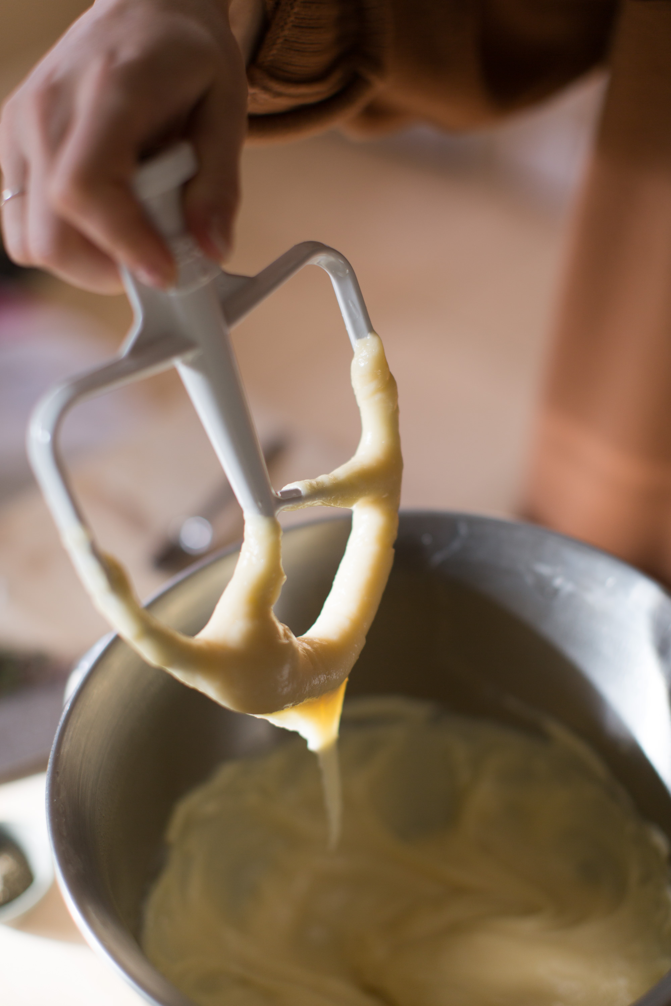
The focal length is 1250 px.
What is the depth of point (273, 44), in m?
0.483
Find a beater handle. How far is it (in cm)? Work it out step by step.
Pixel: (206, 333)
Edges: (155, 158), (255, 511)
Size in the image = √((255 - 155)² + (511 - 158)²) = 367 px
Actual size ≈ 11.0 cm
Distance = focal length × actual size / size in the image = 1250 × 11.0 / 367 = 37.5 cm
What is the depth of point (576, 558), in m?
0.527
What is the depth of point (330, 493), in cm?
42.3
